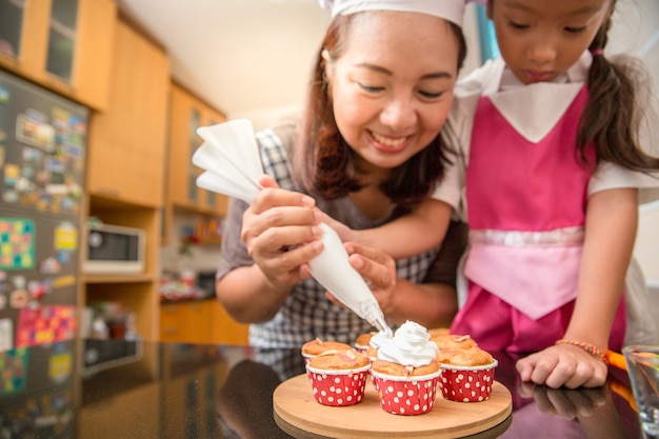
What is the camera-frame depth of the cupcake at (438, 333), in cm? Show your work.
Opposite edges: (430, 335), (449, 329)
True size across the line of sight: about 2.4 cm
Size in pixels = sqrt((449 - 430)^2 + (335 - 329)^2) = 20 px
Focal length: about 460 px
Depth = focal length * true size / size in pixels = 460 * 2.4 / 20 = 55.2 cm
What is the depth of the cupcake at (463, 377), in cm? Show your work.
Opposite edges: (439, 364), (497, 364)
True size across the line of sight: about 5.2 cm
Size in pixels = 497 - 439 = 58 px
Depth = focal length * true size / size in pixels = 460 * 5.2 / 58 = 41.2 cm
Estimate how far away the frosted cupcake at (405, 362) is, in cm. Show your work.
Opposite edges: (407, 320), (407, 415)
True size across the line of sight: about 8.1 cm
Size in pixels = 415 - 320 = 95 px
Depth = focal length * true size / size in pixels = 460 * 8.1 / 95 = 39.2 cm
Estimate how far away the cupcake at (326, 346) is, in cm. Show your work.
Opposite edges: (304, 363), (351, 348)
True size across the line of sight: about 5.3 cm
Size in pixels = sqrt((351 - 304)^2 + (363 - 348)^2) = 49 px
Depth = focal length * true size / size in pixels = 460 * 5.3 / 49 = 49.8 cm
